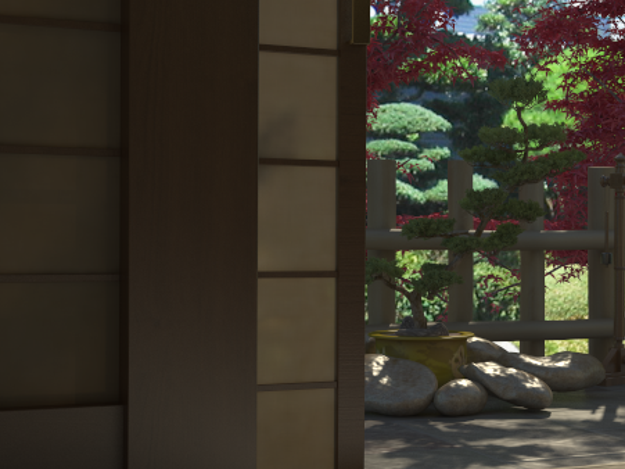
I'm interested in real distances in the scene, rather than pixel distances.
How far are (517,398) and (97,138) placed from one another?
2498 mm

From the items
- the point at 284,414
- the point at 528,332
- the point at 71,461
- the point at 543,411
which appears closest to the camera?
the point at 71,461

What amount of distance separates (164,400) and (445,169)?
7.27 metres

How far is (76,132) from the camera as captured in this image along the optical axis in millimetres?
2501

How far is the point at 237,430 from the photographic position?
2.51 m

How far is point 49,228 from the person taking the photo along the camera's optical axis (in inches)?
97.7

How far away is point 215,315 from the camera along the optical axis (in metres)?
2.50

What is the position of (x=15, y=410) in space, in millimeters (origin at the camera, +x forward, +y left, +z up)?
(2421, 563, -336)

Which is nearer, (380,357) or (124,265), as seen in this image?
(124,265)

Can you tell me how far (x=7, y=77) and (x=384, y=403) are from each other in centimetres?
241

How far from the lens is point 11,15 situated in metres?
2.46

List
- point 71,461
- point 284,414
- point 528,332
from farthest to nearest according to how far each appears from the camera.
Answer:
point 528,332 → point 284,414 → point 71,461

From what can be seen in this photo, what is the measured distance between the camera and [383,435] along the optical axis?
412 cm

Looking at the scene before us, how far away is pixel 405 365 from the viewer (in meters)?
4.70

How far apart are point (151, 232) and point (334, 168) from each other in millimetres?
519

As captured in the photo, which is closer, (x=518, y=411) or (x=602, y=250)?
(x=518, y=411)

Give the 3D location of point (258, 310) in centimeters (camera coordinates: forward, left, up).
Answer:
(274, 12, -17)

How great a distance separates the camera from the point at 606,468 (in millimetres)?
2962

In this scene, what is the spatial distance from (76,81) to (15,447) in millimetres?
722

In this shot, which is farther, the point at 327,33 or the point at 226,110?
the point at 327,33

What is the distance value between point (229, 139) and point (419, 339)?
247cm

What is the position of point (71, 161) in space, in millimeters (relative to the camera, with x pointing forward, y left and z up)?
(2499, 473, 144)

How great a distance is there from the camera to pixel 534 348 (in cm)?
588
